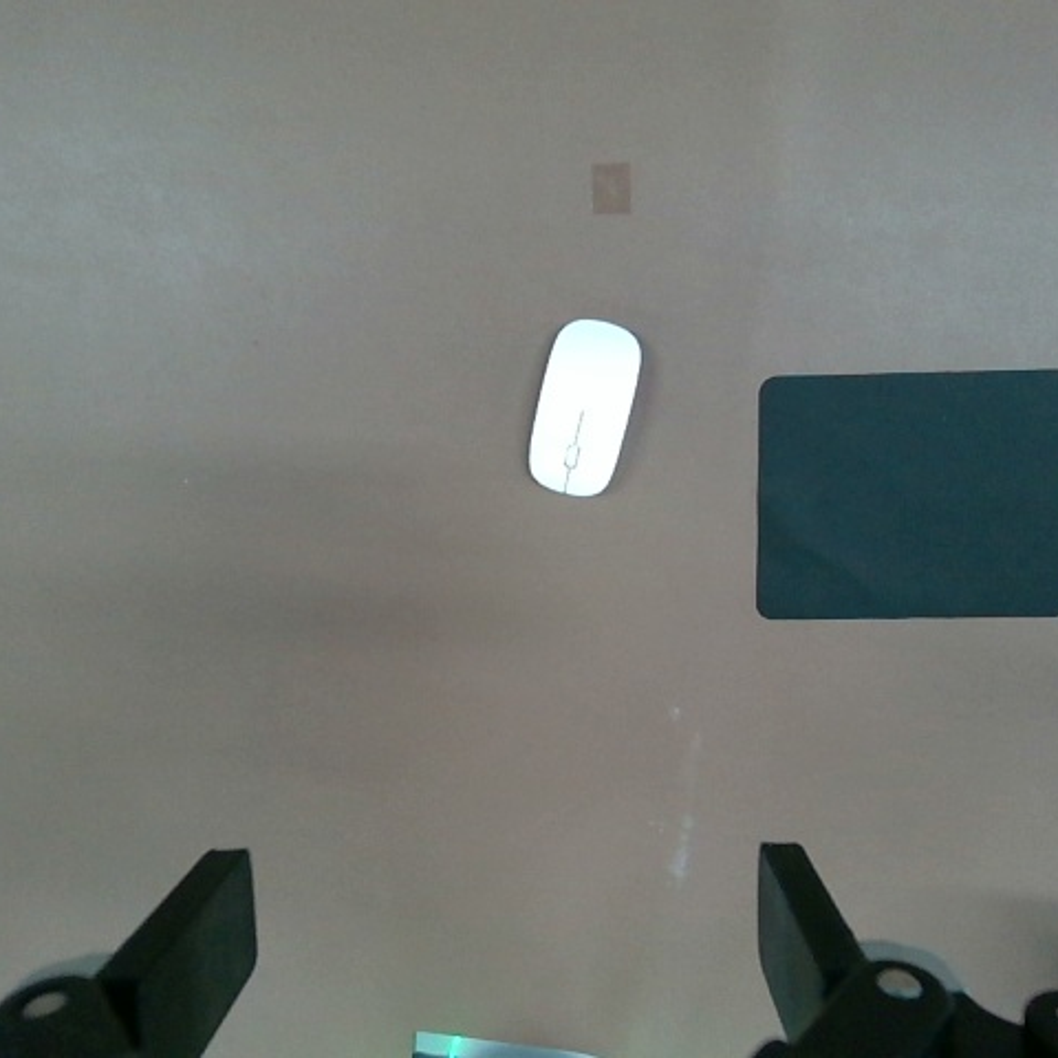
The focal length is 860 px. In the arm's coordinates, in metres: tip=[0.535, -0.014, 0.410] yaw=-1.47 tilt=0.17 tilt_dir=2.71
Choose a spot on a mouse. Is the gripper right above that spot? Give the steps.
Mouse: at (594, 362)
Where the gripper would land: (601, 488)
Offset right in the image ≈ -0.004 m
Offset up in the image ≈ 0.081 m
Image right, in the arm's axes = (cos(yaw), sin(yaw)) = (cos(-1.47), sin(-1.47)) = (0.101, -0.995)
Image up, in the arm's axes = (-sin(yaw), cos(yaw)) = (0.995, 0.101)
Move = offset right × image right + offset up × image up = -0.004 × (0.101, -0.995) + 0.081 × (0.995, 0.101) = (0.080, 0.012) m
New position = tip + move = (0.535, -0.014) + (0.080, 0.012) = (0.615, -0.002) m
Distance to move = √(0.080² + 0.012²) = 0.081 m
Lined up (within 0.02 m)? 0.081 ≥ 0.02, so no
